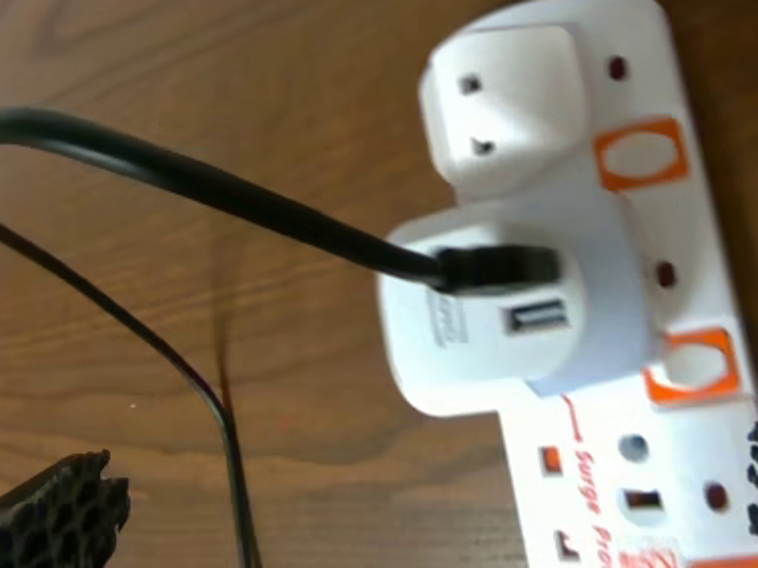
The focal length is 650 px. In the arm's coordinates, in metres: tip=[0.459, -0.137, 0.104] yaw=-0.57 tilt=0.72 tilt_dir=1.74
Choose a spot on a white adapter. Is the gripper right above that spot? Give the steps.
White adapter: pixel (604, 358)
Where the gripper would land: (581, 407)
Gap right in the picture ≈ 0.014 m
Gap up in the picture ≈ 0.015 m
Picture right, in the arm's axes = (cos(yaw), sin(yaw)) = (cos(-0.57), sin(-0.57)) = (0.842, -0.540)
Picture up, in the arm's axes = (-sin(yaw), cos(yaw)) = (0.540, 0.842)
Move = gap right × picture right + gap up × picture up = 0.014 × (0.842, -0.540) + 0.015 × (0.540, 0.842) = (0.020, 0.005) m
Goal = tip + move = (0.459, -0.137) + (0.020, 0.005) = (0.479, -0.132) m
Distance to move = √(0.020² + 0.005²) = 0.021 m
Lined up (within 0.02 m)? 0.021 ≥ 0.02, so no
